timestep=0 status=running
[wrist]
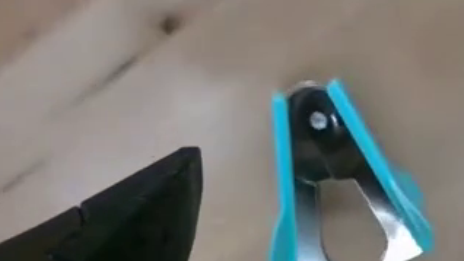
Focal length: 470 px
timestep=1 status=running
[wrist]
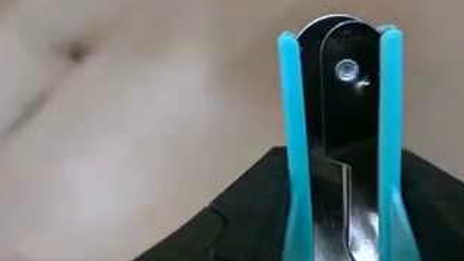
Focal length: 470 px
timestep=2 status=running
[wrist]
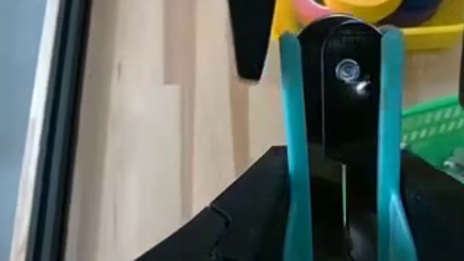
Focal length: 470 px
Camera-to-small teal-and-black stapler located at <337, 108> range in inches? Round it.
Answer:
3 inches
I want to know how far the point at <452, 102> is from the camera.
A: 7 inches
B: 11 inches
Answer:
B
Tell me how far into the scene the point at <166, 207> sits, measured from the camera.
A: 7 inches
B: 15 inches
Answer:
B
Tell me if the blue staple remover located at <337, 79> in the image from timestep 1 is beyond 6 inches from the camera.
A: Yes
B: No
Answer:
B
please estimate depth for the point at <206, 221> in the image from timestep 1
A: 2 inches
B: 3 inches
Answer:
B
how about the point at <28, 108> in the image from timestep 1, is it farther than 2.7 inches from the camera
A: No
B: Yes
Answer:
B
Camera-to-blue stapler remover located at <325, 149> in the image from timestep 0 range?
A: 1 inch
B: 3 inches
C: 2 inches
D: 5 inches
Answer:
D
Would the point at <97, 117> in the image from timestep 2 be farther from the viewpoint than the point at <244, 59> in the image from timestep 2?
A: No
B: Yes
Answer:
B
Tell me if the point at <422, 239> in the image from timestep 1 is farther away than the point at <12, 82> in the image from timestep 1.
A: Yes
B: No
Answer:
B
